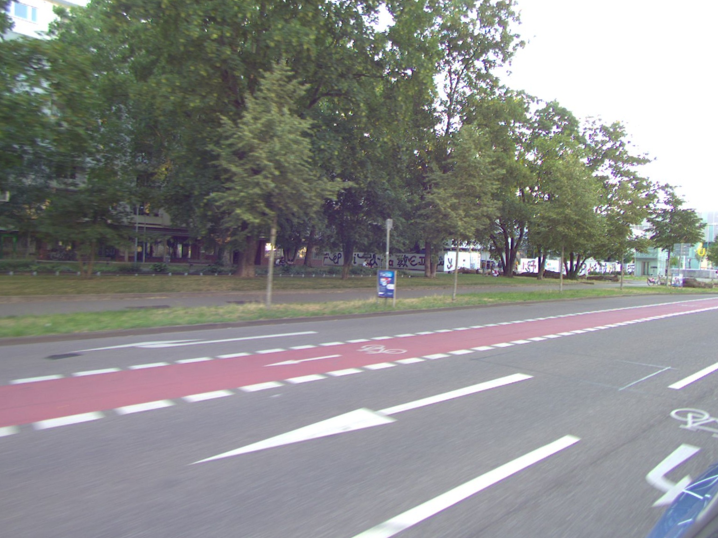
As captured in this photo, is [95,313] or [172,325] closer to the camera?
[172,325]

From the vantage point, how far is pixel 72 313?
433 inches

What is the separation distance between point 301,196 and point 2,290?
924 centimetres

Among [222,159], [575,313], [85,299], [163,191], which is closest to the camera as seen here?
[222,159]

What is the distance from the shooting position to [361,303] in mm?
16174

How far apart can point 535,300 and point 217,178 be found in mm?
14145

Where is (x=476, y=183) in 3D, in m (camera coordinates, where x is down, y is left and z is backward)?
(-3.25, -4.59, -18.49)

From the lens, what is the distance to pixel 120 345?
800 centimetres

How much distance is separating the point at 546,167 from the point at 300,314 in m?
30.3

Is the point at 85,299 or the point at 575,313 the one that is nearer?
the point at 85,299

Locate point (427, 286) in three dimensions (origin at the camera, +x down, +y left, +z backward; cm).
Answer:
(88, -354, -2471)

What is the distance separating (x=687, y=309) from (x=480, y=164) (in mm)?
9401

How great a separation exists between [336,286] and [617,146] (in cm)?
3099

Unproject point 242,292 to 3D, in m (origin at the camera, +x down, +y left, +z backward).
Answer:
(0.84, 4.44, -17.36)

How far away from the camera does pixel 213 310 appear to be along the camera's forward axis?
12.9 metres

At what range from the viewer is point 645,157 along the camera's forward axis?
4034 cm

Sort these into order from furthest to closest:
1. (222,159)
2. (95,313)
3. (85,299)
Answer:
(85,299) → (222,159) → (95,313)

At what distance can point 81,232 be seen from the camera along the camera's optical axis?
15.3m

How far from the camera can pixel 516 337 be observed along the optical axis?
401 inches

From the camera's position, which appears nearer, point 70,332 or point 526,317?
point 70,332

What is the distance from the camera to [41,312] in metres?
10.7

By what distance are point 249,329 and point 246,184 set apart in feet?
14.9

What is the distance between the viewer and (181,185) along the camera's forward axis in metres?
19.0
